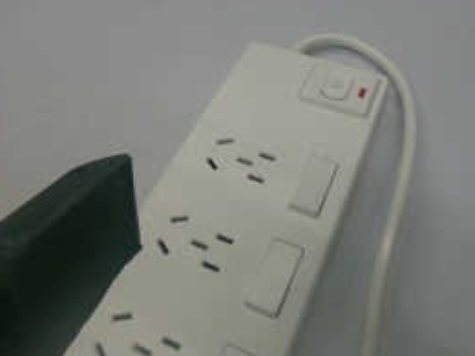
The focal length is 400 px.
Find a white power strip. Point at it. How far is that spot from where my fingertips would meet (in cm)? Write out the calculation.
Where the fingertips would meet: at (323, 165), depth: about 11.2 cm
White power strip: at (243, 225), depth: about 17.4 cm
Forward = object depth - fingertip depth = 17.4 - 11.2 = 6.2 cm
Right of the fingertips: about -3.0 cm
Down from the fingertips: about 3.0 cm
Total distance = sqrt(forward^2 + right^2 + down^2) = sqrt(6.2^2 + (-3.0)^2 + 3.0^2) = 7.5 cm
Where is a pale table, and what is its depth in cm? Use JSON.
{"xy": [42, 33], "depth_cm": 28.8}
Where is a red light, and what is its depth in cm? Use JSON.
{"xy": [362, 94], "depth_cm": 20.8}
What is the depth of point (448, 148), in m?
0.218
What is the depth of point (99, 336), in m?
0.152
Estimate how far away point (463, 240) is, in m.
0.191
